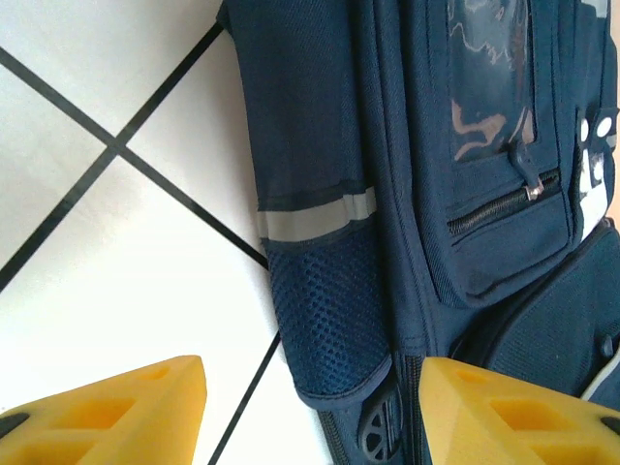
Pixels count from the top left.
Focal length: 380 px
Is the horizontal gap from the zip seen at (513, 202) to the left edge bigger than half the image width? Yes.
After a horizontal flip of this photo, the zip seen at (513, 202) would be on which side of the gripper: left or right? Left.
